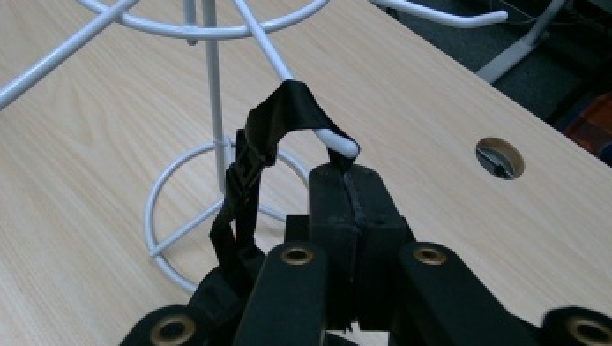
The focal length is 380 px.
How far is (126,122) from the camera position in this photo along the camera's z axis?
0.331 metres

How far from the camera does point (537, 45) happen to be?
1445 millimetres

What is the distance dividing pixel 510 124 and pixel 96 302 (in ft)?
1.321

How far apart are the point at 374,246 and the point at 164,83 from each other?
13.01 inches

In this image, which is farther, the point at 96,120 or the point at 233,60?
the point at 233,60

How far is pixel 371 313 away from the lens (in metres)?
0.083

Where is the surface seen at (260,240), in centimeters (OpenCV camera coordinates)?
(-3.5, 5.2, 29.2)

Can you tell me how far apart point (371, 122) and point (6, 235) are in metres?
0.307

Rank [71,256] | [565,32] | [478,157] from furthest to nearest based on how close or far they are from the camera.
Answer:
[565,32], [478,157], [71,256]

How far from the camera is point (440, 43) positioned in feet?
4.737

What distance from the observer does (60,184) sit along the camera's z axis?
294 millimetres

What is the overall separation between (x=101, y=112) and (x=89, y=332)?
7.25 inches

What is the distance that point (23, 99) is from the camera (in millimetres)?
331

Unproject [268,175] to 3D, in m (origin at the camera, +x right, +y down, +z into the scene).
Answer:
(-0.031, 0.002, 0.324)

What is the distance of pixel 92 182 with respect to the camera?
29.9 cm

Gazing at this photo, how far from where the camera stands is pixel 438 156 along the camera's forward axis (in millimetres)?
358

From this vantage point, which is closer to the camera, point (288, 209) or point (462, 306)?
point (462, 306)

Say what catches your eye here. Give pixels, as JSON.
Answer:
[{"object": "black strap", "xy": [263, 147]}]
